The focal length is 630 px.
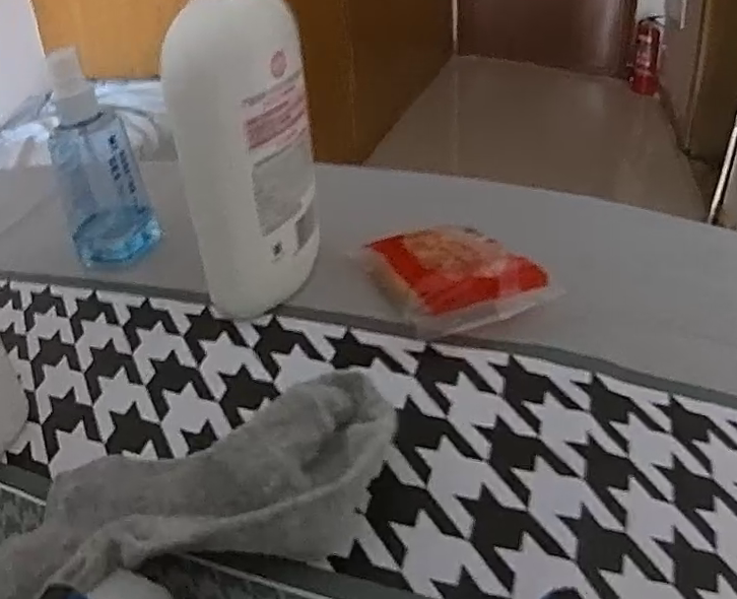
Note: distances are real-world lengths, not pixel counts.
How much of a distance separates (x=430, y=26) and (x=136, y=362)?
305.2 centimetres

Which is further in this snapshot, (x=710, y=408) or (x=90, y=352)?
(x=90, y=352)

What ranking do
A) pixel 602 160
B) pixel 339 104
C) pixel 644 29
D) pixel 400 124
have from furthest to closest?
1. pixel 644 29
2. pixel 400 124
3. pixel 602 160
4. pixel 339 104

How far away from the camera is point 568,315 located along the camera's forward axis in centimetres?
28.0

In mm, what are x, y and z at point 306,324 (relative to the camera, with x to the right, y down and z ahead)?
(-28, 11, 279)

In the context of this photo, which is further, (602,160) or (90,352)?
(602,160)

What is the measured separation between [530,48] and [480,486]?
364.1 centimetres

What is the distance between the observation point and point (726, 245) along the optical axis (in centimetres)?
33.8

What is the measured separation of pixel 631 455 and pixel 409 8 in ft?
8.66

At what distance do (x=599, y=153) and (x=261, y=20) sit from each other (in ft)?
7.85

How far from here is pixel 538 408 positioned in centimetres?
23.4

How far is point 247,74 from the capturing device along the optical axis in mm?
224

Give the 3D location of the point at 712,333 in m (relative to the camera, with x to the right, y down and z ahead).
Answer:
(0.168, 0.009, 0.271)

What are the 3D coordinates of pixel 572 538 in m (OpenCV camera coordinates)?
(0.068, 0.075, 0.185)

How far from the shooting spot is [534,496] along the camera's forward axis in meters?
0.20

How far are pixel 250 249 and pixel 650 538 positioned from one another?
0.19 meters

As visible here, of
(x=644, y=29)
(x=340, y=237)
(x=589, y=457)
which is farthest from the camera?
(x=644, y=29)

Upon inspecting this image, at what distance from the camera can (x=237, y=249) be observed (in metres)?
0.26

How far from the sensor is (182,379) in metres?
0.25

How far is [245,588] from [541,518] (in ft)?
0.33

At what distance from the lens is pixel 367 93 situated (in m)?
2.16

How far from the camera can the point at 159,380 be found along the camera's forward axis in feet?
0.83

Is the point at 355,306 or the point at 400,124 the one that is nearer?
the point at 355,306
